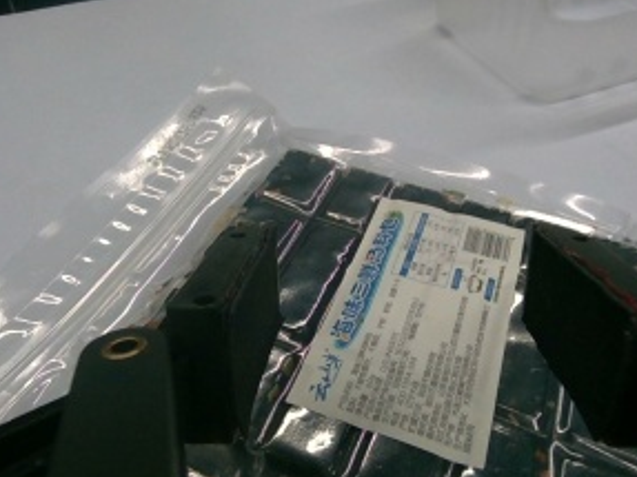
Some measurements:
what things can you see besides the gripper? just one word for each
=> package, label, table, container
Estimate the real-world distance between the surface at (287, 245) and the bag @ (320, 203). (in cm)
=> 2.7 centimeters
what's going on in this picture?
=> a black two-fingered gripper is positioned over a clear plastic package of dark wrapped pieces with a printed label, on a white surface.
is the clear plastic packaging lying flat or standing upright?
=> it's lying flat on the white surface.
